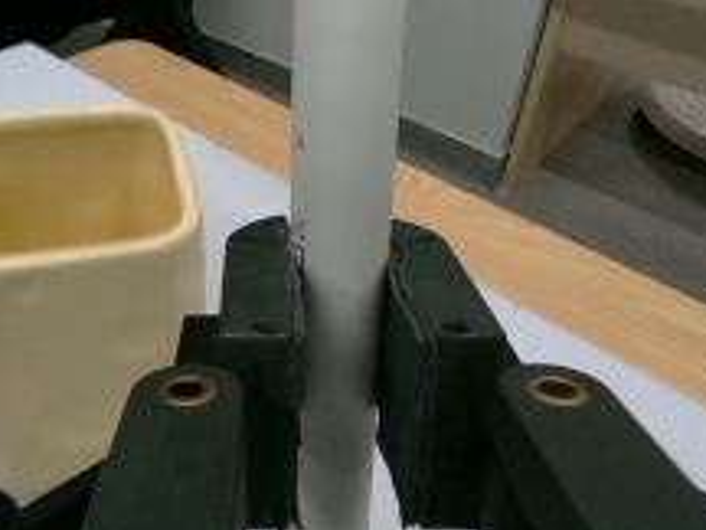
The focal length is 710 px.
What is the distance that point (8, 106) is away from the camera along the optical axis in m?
0.44

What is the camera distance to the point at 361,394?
95 mm

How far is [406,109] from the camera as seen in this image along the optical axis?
1580 mm

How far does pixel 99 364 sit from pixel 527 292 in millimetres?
250

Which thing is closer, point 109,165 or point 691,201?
point 109,165

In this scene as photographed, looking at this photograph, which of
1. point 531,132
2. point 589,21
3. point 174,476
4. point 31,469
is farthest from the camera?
point 531,132

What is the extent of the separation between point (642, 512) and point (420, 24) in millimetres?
1485

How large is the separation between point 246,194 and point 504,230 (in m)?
0.15

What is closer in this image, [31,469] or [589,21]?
[31,469]

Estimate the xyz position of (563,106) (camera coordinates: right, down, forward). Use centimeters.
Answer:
(45.2, -34.6, 158.8)

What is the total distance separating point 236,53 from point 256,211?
4.866 feet

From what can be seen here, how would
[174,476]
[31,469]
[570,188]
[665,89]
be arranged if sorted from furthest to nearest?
[665,89] > [570,188] > [31,469] > [174,476]

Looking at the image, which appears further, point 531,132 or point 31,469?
point 531,132

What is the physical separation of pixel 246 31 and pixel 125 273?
1.64 metres

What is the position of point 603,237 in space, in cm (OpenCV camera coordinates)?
(49.2, -5.7, 147.9)

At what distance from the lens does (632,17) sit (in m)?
1.26

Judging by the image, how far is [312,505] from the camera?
3.89 inches

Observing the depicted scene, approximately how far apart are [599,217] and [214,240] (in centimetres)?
130.7

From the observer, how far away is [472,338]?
0.249 feet

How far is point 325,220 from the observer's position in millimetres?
86

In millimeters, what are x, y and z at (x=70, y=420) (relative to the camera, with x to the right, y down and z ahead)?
(-87, 48, 212)

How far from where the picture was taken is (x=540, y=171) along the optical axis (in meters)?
1.64

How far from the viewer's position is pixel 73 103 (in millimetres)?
447
